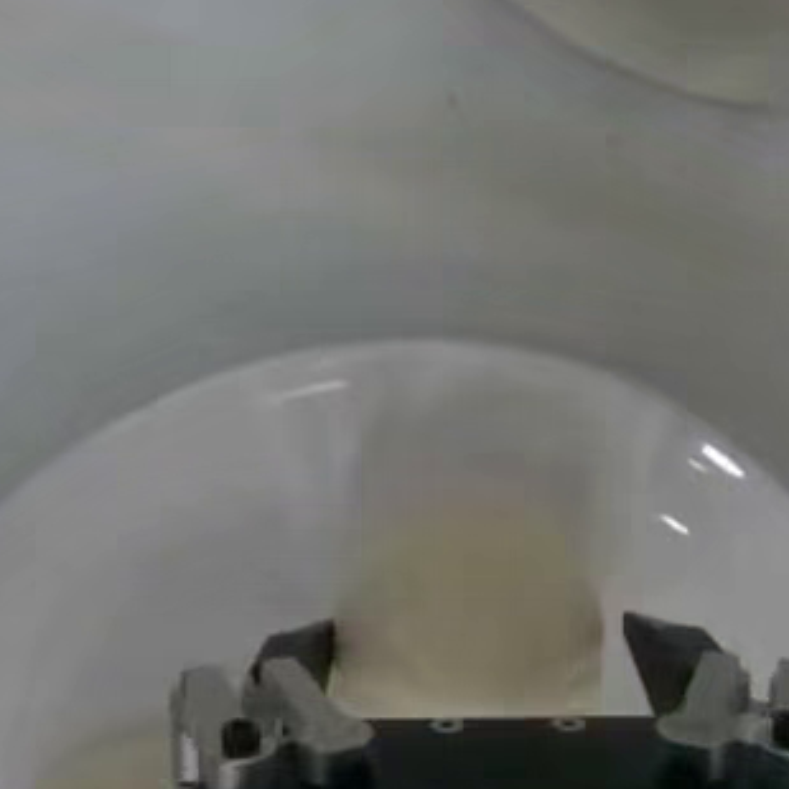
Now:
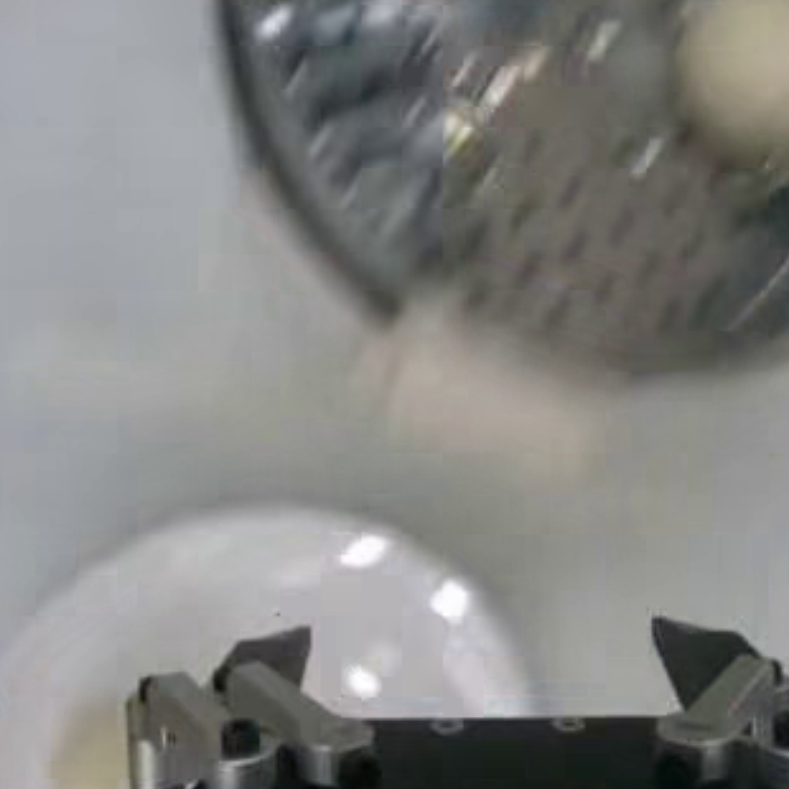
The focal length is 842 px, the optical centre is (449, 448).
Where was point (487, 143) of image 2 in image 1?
out of view
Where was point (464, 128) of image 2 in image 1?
out of view
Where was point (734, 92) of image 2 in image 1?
out of view
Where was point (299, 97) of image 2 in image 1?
out of view
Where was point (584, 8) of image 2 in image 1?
out of view
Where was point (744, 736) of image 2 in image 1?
on the gripper
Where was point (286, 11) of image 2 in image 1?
out of view
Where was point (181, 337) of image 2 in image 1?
[206, 29]
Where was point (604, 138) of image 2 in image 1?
out of view
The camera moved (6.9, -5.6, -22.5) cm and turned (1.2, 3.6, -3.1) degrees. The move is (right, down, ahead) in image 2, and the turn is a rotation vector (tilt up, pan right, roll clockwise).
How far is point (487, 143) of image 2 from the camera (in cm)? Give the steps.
In image 1: out of view, so can't triangulate
Estimated depth: about 34.7 cm
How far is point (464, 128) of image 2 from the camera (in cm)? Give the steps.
In image 1: out of view, so can't triangulate
Estimated depth: about 34.5 cm
